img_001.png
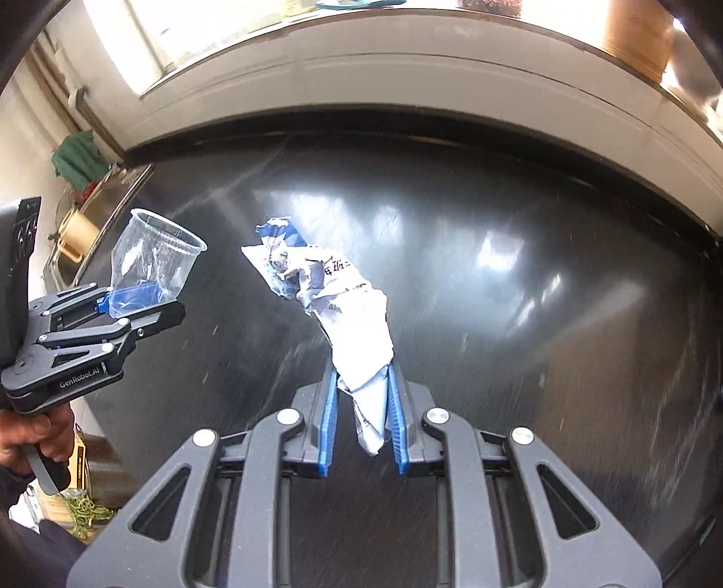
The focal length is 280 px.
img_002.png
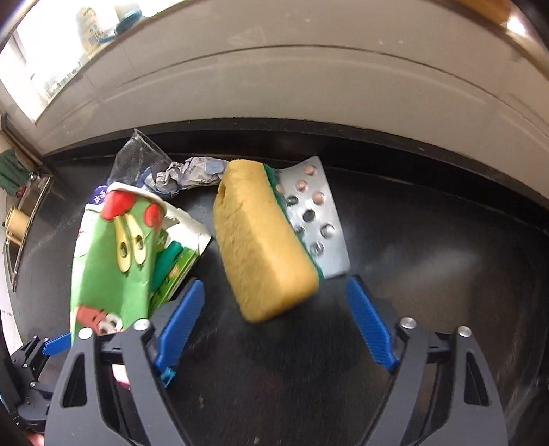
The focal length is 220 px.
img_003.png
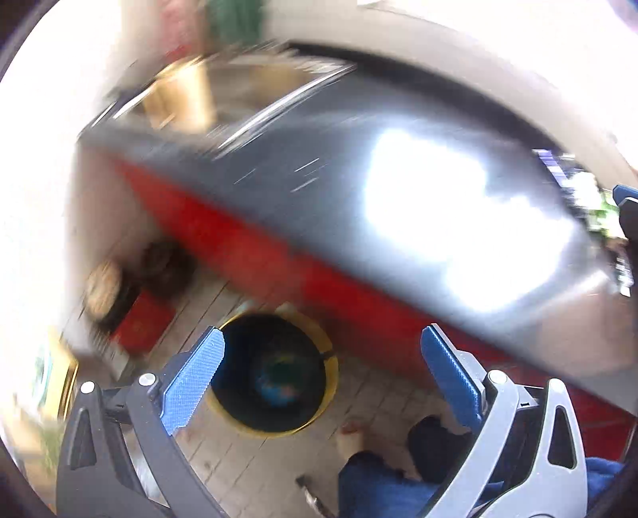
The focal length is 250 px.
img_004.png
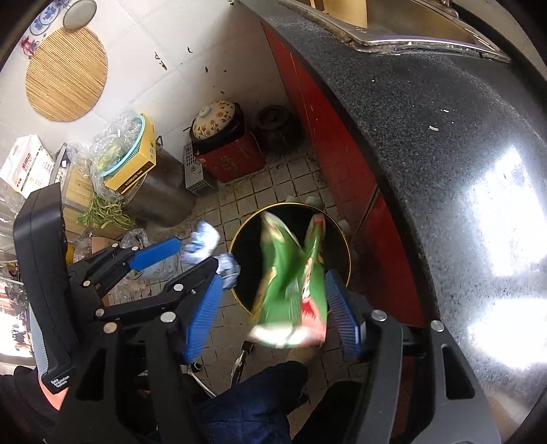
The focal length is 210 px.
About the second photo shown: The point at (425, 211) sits 0.161 metres from the camera.
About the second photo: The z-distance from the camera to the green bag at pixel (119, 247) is 0.110 metres.
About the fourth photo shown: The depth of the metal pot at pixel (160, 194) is 0.863 metres.
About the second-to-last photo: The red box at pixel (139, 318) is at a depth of 0.704 metres.
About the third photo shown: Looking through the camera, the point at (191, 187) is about 0.239 metres away.
